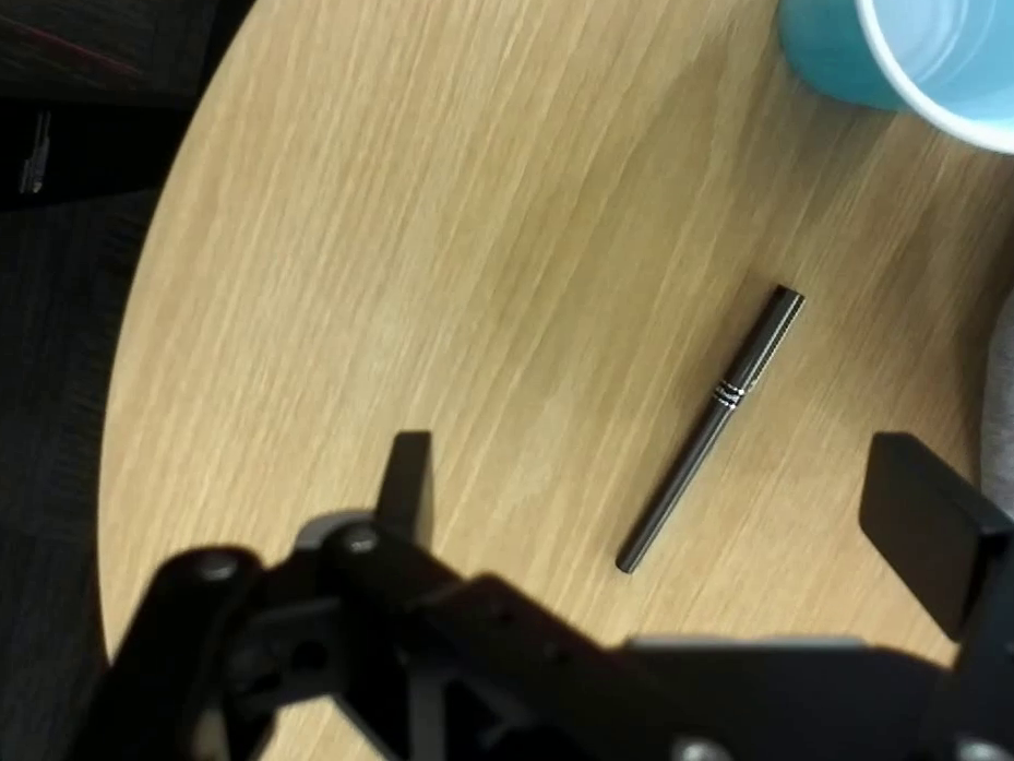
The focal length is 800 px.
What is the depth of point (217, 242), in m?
0.312
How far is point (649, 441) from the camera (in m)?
0.330
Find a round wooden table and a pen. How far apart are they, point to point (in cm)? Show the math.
Round wooden table: at (283, 302), depth ~ 31.8 cm
Pen: at (706, 435), depth ~ 32.1 cm
Difference across the image ~ 17.7 cm
Depth difference = 32.1 - 31.8 = 0.3 cm
Distance = sqrt(difference across the image**2 + depth difference**2) = sqrt(17.7**2 + 0.3**2) = 17.7 cm
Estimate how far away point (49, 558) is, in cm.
118.1
